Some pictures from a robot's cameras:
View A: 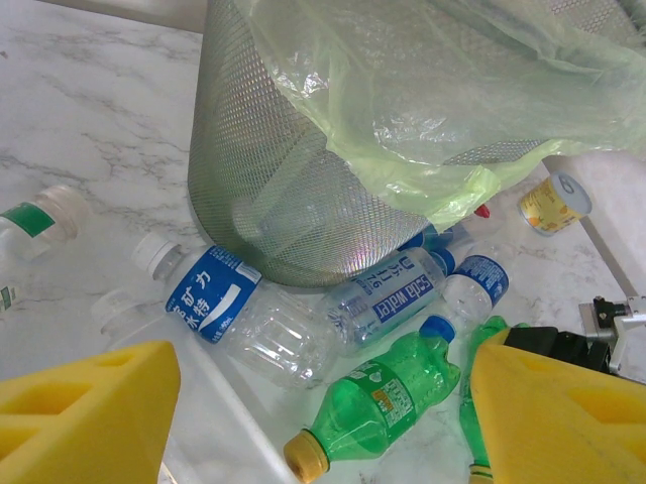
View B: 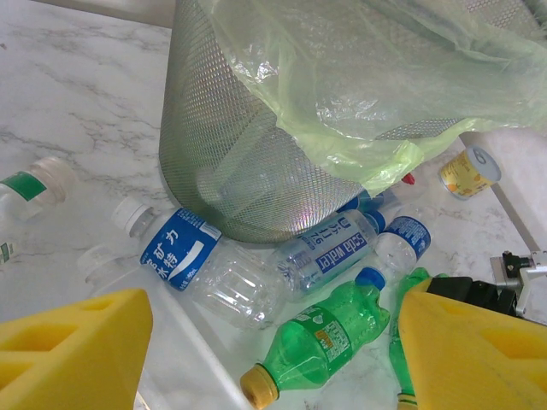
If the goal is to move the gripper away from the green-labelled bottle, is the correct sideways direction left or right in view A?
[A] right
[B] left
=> A
